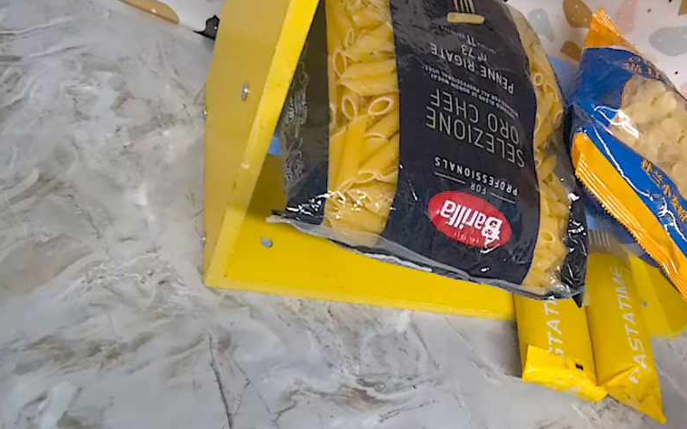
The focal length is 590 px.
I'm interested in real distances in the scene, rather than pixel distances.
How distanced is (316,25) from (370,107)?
0.212 feet

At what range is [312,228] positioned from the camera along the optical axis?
307 millimetres

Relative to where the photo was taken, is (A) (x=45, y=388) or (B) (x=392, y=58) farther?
(A) (x=45, y=388)

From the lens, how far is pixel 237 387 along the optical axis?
0.409 metres

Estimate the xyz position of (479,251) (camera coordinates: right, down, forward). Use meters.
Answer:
(0.081, 0.021, 0.341)

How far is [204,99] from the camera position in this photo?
0.572m

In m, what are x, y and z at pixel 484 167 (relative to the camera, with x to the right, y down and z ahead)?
(0.084, -0.025, 0.344)

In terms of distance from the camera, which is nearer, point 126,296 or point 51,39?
point 126,296

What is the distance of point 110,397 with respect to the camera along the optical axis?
1.249 ft

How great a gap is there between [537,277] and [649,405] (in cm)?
24.0

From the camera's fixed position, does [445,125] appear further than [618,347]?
No

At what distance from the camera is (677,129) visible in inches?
16.17

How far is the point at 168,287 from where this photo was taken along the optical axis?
443mm

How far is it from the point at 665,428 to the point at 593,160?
1.039 feet

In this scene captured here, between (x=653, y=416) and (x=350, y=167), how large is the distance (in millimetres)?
394

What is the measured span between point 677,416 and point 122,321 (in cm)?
51.4

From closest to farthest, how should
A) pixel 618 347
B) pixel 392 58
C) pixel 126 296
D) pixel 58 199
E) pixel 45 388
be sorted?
pixel 392 58
pixel 45 388
pixel 126 296
pixel 58 199
pixel 618 347

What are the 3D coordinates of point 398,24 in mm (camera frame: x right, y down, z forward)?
(35, -101, 365)

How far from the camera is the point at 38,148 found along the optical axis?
0.480 meters

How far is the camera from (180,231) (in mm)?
475

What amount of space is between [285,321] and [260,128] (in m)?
0.156

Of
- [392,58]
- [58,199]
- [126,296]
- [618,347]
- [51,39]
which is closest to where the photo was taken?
[392,58]

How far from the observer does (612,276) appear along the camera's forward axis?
548 millimetres
